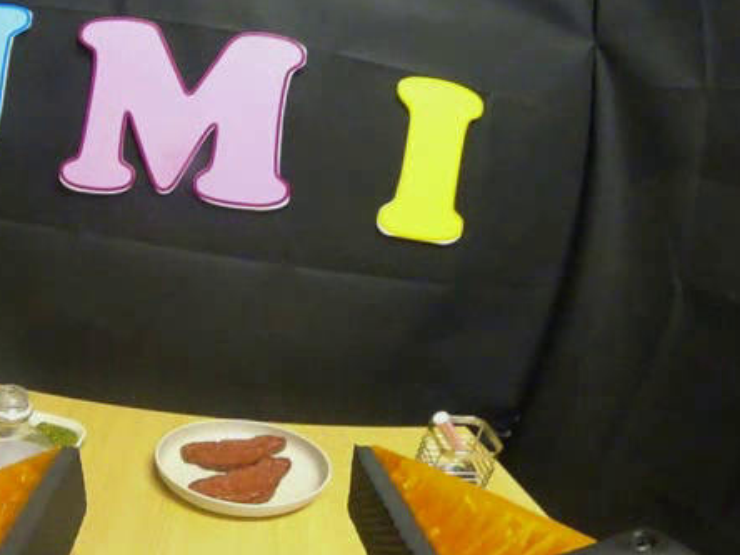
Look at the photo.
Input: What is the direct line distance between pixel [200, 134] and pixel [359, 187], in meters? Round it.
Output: Approximately 0.25m.
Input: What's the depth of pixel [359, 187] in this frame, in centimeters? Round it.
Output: Approximately 82cm.
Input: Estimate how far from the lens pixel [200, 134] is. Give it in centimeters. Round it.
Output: Approximately 73cm.
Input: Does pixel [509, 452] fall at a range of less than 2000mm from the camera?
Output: Yes.
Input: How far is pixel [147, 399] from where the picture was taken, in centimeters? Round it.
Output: Approximately 78cm.
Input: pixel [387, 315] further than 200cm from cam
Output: No.
